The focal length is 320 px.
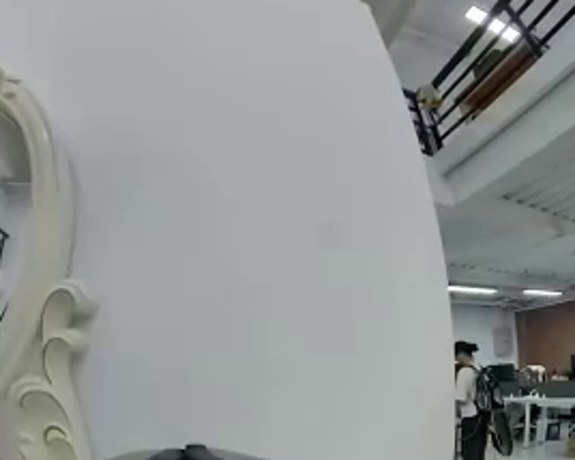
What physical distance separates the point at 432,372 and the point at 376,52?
0.685m

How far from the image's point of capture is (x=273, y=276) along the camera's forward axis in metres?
0.456

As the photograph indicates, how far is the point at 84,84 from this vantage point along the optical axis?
0.470m

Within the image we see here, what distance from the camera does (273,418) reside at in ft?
1.251

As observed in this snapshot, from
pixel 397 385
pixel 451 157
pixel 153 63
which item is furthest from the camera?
pixel 451 157

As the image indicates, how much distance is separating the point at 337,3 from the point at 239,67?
0.436m

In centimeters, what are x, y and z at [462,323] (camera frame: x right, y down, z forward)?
(260.7, 125.0, 465.0)

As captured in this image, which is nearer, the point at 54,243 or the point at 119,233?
the point at 54,243

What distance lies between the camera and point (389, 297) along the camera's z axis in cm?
51.1

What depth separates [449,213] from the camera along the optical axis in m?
2.844

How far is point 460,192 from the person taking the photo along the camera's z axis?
2.650 m

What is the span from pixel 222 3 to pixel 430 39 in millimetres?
4683

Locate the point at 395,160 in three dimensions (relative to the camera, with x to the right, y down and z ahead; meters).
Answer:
(0.203, -0.131, 0.632)

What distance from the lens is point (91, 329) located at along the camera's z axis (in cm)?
34.3

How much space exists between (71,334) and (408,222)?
1.804 ft

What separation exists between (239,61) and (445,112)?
2951 mm

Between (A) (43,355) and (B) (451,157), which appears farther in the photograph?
(B) (451,157)

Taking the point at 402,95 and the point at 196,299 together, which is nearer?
the point at 196,299

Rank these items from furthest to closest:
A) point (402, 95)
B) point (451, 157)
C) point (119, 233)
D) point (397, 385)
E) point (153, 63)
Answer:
1. point (451, 157)
2. point (402, 95)
3. point (153, 63)
4. point (397, 385)
5. point (119, 233)

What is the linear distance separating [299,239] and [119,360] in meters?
0.305

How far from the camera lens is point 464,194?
2603 mm

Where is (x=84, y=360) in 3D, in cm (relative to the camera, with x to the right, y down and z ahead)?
(-24.7, 15.9, 32.7)

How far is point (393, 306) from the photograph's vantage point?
508 millimetres
